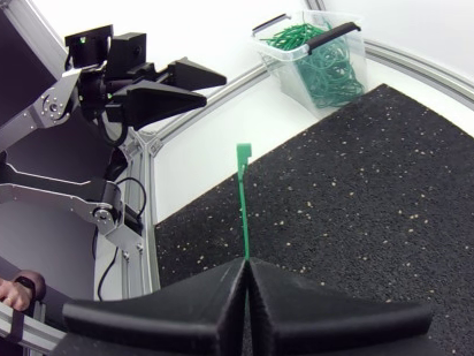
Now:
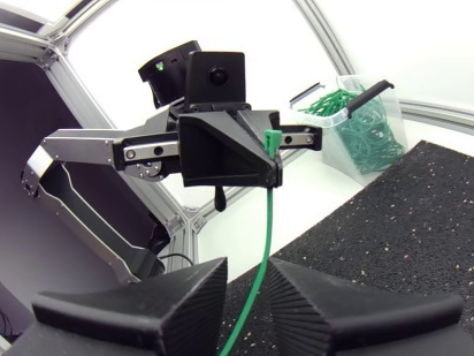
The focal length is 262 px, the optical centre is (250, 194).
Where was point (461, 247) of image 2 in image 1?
[406, 194]
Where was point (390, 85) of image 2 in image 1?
[357, 28]
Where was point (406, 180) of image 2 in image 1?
[361, 119]
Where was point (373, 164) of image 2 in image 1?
[330, 99]
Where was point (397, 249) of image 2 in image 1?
[344, 185]
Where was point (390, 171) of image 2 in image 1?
[347, 108]
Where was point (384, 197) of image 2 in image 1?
[338, 133]
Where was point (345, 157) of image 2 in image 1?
[303, 89]
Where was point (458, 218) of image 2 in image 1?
[407, 165]
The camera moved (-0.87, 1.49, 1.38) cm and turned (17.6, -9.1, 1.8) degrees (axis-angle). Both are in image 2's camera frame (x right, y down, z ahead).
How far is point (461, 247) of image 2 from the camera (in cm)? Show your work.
In image 1: (406, 194)
Lens distortion: too large to triangulate
Estimated depth: about 25.7 cm
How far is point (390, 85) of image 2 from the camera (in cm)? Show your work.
In image 1: (357, 28)
Lens distortion: too large to triangulate
Estimated depth: about 39.3 cm
